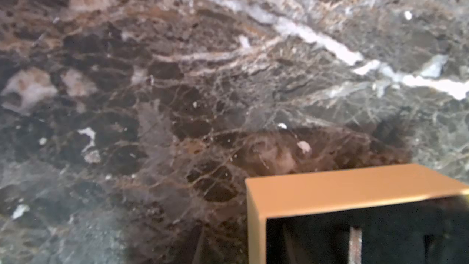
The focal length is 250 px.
State the distance between the gripper fingertips and the lift-off lid box @ <352, 188>.
Around 0.045 metres to the lift-off lid box @ <352, 188>.
